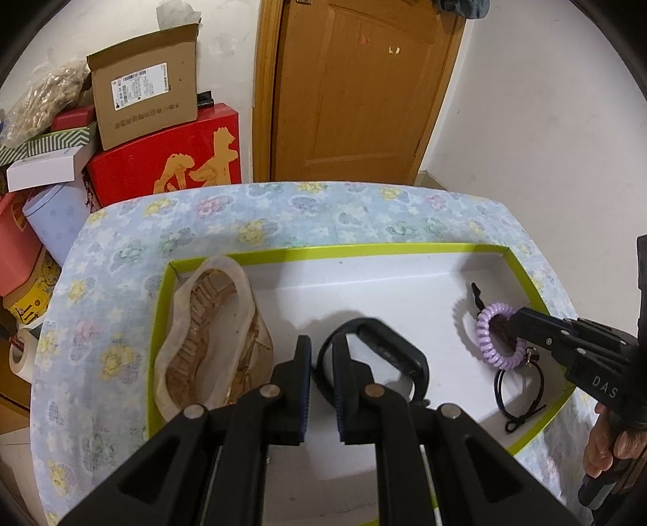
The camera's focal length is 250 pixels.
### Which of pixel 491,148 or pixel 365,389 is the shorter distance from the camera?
Pixel 365,389.

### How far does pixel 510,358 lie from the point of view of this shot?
14 cm.

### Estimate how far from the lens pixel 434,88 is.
82 cm.

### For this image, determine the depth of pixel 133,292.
15 cm.

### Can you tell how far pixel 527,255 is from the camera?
24 cm.

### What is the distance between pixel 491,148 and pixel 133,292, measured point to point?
133 cm.

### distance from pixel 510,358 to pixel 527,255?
20 cm.

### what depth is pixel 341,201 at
24 cm.

